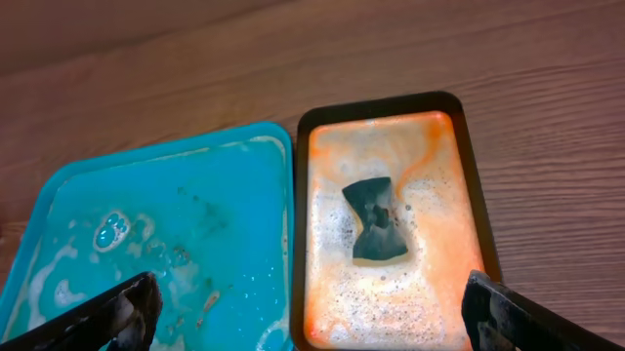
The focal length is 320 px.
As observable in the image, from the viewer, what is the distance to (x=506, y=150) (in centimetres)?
35.1

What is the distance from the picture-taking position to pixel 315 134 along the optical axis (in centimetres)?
40.9

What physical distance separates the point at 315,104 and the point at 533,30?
302mm

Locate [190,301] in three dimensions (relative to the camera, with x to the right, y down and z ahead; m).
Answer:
(-0.136, 0.147, 0.362)

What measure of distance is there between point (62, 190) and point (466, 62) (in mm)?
631

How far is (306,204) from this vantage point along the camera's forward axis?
0.368m

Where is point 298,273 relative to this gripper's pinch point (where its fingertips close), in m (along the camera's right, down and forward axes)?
(-0.012, 0.070, 0.239)

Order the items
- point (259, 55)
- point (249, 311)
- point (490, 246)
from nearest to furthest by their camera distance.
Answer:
point (490, 246)
point (249, 311)
point (259, 55)

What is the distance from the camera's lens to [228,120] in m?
0.479

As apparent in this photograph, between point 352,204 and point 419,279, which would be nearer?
point 419,279

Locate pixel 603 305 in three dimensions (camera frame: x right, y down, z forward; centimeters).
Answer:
(25.1, 11.3, 27.0)

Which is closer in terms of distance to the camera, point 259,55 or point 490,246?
point 490,246

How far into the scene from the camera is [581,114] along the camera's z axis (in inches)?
13.66

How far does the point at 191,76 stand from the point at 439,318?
1.687 feet

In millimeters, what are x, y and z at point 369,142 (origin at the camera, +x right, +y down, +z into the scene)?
(73, -38, 385)

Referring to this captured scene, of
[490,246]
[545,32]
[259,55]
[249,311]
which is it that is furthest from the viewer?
[259,55]

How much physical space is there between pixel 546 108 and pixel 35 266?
69.6cm

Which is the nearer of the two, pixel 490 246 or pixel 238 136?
pixel 490 246

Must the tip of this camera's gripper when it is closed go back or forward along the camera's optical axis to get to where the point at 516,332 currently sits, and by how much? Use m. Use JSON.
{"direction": "back", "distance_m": 0.023}

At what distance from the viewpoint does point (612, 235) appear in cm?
29.0

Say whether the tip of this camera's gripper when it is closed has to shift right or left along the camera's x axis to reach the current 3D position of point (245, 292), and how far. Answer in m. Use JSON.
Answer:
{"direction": "left", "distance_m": 0.071}

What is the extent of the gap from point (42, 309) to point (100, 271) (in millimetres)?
88

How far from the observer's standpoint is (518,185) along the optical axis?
330 millimetres

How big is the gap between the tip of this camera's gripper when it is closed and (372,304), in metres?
0.238

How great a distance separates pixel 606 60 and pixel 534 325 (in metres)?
0.455

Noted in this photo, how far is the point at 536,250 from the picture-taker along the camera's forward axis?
0.301m

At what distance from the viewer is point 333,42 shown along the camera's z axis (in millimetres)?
496
